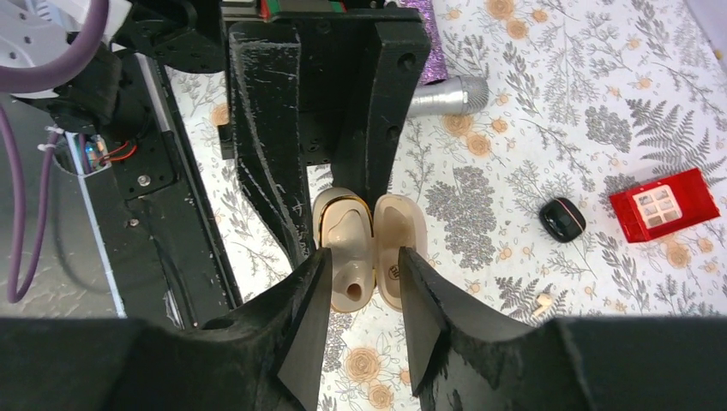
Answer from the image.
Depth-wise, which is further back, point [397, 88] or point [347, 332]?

point [347, 332]

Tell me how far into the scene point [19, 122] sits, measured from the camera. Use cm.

48.3

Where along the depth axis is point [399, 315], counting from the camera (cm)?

44.8

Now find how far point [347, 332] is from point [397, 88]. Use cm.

35.7

